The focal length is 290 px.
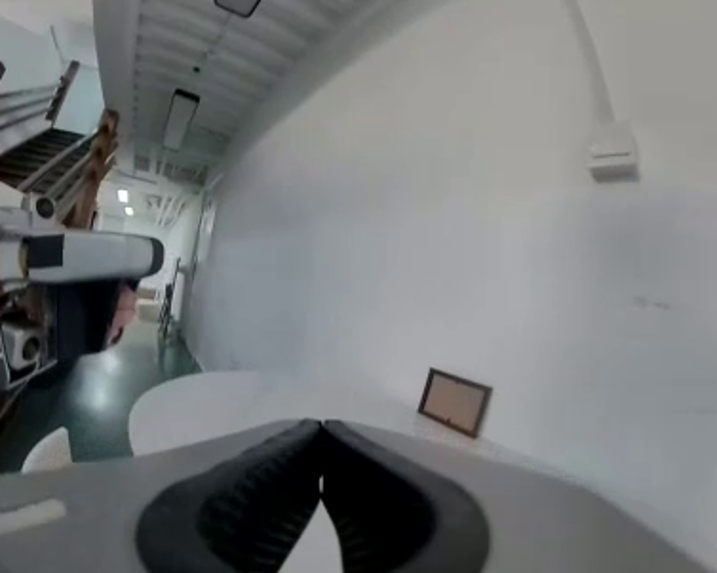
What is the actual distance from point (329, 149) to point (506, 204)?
3.008 feet

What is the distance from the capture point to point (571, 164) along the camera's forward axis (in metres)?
0.526

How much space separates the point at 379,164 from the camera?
99.0 cm

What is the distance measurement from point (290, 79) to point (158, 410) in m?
2.367

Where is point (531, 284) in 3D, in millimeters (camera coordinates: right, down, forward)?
(373, -3, 577)

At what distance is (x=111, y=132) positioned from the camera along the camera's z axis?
2089 mm

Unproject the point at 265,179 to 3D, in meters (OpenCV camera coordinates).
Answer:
(-0.648, -0.755, 1.870)

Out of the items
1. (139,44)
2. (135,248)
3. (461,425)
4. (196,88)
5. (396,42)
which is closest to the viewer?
(135,248)

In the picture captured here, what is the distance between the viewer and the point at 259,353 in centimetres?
154.3

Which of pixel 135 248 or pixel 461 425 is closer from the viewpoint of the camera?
pixel 135 248

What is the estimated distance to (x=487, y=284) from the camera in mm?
652

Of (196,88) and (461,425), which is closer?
(461,425)

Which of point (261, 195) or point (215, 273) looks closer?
point (261, 195)

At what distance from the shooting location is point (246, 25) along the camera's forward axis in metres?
1.462

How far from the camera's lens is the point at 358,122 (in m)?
1.127

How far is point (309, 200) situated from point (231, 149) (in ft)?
7.937

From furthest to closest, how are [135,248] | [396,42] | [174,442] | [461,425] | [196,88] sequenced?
[196,88] > [396,42] > [461,425] > [174,442] > [135,248]

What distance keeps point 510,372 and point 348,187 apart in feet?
2.848

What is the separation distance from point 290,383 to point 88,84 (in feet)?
20.307

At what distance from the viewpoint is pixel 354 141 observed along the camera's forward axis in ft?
3.686

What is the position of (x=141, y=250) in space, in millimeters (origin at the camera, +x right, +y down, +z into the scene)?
(-128, -21, 141)

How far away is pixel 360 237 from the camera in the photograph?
1021mm

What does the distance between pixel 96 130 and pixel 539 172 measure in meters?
3.492
